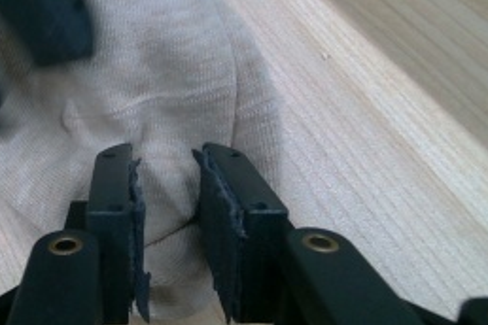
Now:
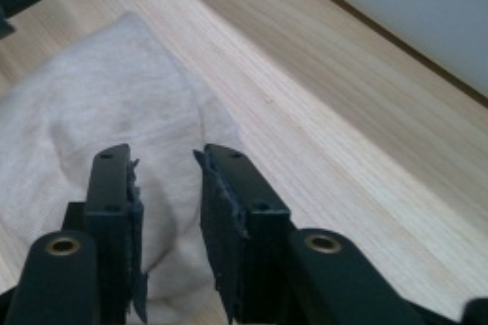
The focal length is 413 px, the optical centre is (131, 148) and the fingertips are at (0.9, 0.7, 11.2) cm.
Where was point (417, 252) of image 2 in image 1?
out of view
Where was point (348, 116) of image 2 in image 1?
[424, 81]
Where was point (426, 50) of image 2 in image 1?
out of view
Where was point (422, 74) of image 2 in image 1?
out of view
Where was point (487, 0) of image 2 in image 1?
out of view
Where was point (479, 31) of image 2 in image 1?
out of view
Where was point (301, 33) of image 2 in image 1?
out of view
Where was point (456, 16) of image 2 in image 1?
out of view
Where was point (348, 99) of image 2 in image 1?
[426, 59]
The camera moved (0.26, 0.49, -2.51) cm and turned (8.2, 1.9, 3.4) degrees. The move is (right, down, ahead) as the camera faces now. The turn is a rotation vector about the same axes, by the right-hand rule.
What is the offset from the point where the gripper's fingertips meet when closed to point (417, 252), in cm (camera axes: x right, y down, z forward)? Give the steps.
Match in image 1: out of view, so can't triangulate
Depth ≈ 13.5 cm
Right of the camera = (x - centre x) × depth / focal length = (417 - 131) × 13.5 / 413 = 9.3 cm
Down from the camera = (y - centre y) × depth / focal length = (252 - 148) × 13.5 / 413 = 3.4 cm
Offset = (right, down, depth) - fingertips = (9.3, 3.4, 13.5) - (0.9, 0.7, 11.2) = (8.4, 2.7, 2.3) cm
Between the fingers? no
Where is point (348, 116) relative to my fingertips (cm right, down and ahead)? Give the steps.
Match in image 1: (424, 81)
Lens distortion: small
Corrected for the turn = (424, 81) rotated by (-8.2, -1.9, -3.4) degrees = (397, 125)
Parallax in x = 397 - 348 = 49 px
Pixels from centre = 397 - 131 = 266 px
Depth = (focal length × move right - pixels from centre × move ahead) / parallax = (413 × 0.26 - 266 × (-2.51)) / 49 = (107.38 - (-667.66)) / 49 = 775.04 / 49 = 15.8 cm
Right of the camera = (x - centre x) × depth / focal length = (348 - 131) × 15.8 / 413 = 8.3 cm
Down from the camera = (y - centre y) × depth / focal length = (116 - 148) × 15.8 / 413 = -1.2 cm
Offset = (right, down, depth) - fingertips = (8.3, -1.2, 15.8) - (0.9, 0.7, 11.2) = (7.4, -1.9, 4.6) cm
Between the fingers? no
